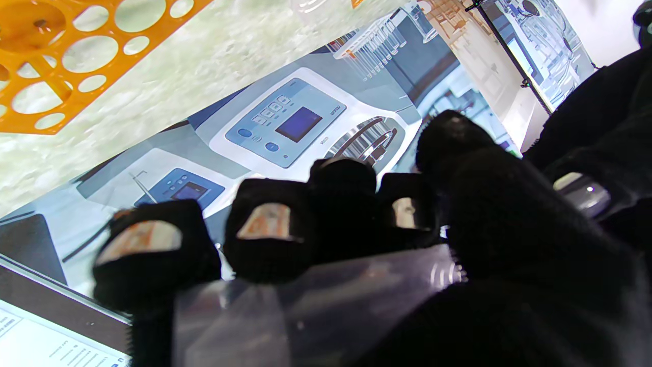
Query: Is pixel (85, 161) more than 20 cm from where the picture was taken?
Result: yes
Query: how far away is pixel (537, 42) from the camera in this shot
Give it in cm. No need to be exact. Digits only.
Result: 165
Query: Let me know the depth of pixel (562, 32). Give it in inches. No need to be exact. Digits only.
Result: 80
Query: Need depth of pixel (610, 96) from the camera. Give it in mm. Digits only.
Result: 134
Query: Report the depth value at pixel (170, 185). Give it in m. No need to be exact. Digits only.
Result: 0.54
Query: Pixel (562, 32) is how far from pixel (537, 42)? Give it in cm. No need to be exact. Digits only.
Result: 68
